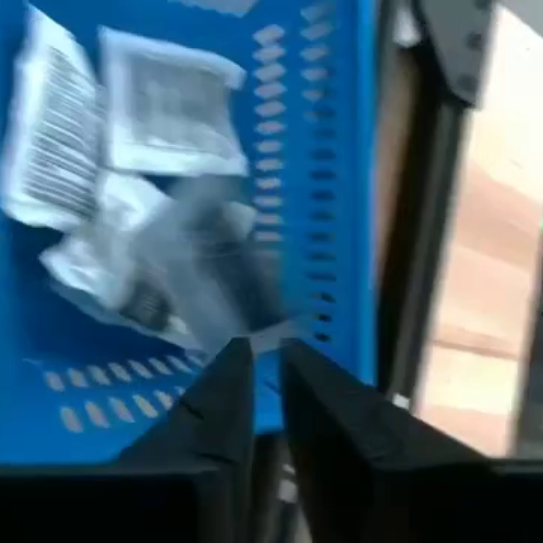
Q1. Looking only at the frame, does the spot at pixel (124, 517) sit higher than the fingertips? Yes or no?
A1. no

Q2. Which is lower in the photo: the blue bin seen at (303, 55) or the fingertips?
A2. the fingertips

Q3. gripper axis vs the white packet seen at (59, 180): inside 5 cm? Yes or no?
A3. no

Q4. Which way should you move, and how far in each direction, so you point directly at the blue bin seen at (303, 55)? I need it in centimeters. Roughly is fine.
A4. 2 cm right / 7 cm up

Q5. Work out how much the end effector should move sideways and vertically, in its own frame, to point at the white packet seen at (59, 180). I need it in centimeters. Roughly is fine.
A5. 5 cm left / 3 cm up

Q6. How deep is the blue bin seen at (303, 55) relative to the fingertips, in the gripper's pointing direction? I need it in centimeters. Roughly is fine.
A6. about 9 cm

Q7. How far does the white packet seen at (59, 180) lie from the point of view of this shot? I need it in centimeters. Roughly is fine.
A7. about 12 cm

